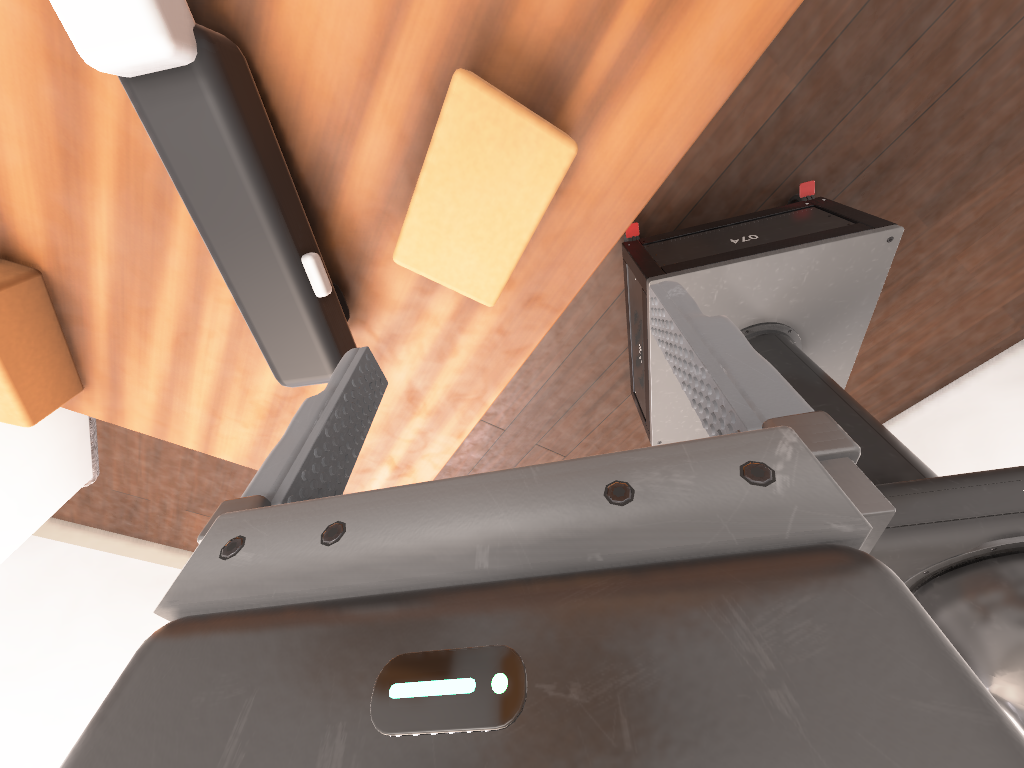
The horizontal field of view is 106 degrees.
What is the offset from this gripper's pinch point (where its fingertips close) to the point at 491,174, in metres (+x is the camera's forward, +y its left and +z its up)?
(0.080, 0.011, 0.109)

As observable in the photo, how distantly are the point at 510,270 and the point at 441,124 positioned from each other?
94mm

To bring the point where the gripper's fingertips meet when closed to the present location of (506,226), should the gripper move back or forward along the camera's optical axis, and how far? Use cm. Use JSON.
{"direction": "forward", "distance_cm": 9.9}

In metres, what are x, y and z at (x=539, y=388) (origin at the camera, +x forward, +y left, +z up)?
(1.319, -0.094, -0.015)

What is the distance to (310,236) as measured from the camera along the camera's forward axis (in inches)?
10.83

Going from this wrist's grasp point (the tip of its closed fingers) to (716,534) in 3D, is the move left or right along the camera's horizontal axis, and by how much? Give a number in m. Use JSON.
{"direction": "right", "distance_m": 0.030}

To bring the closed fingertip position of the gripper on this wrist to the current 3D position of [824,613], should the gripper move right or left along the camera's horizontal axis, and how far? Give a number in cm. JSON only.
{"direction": "right", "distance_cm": 3.7}

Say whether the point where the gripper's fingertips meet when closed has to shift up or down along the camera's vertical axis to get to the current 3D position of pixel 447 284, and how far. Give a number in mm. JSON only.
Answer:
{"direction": "up", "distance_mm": 53}

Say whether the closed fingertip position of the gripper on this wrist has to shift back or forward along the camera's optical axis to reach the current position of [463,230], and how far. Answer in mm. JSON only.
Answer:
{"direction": "forward", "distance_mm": 100}

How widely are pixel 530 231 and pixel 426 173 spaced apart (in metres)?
0.073

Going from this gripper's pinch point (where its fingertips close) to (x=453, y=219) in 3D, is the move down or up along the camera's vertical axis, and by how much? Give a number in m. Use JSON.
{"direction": "up", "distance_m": 0.088}

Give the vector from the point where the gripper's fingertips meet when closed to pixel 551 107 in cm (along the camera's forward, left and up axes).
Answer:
(10.0, -2.8, 16.4)

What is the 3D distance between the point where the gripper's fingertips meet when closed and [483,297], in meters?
0.138

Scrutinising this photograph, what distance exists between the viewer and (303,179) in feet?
0.918

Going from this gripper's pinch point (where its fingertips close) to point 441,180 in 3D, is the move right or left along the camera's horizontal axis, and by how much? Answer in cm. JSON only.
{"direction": "left", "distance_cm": 4.1}

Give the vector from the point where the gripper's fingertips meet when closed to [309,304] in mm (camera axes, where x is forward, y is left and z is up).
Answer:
(118, 141, 38)

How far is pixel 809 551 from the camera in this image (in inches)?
1.93

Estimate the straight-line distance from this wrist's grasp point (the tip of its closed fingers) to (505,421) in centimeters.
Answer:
127.1

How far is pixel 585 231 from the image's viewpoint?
302 mm

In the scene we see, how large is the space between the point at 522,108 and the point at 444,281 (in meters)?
0.114
